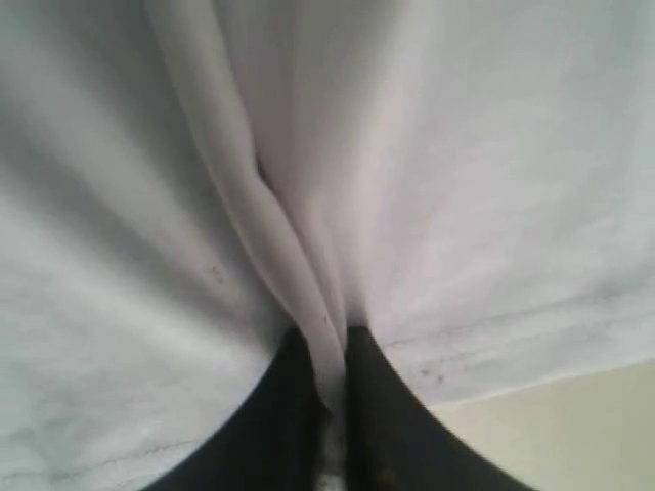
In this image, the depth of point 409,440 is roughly 72mm.
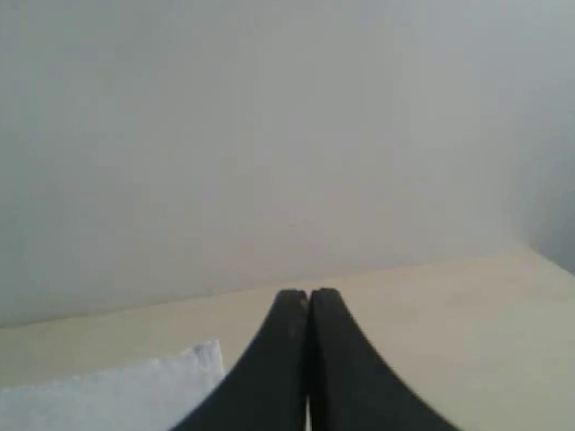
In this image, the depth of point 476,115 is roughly 663mm.
